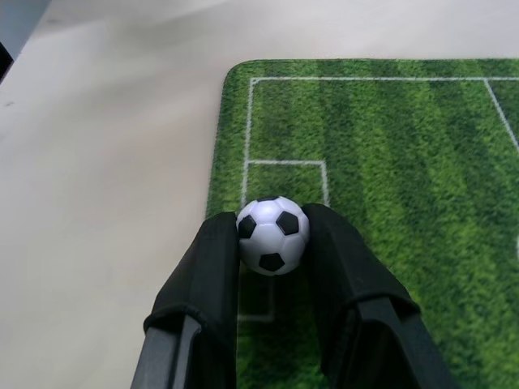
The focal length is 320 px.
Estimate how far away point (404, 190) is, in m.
0.115
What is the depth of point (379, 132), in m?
0.128
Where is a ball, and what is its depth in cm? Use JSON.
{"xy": [272, 226], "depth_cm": 8.2}
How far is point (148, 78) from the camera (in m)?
0.154
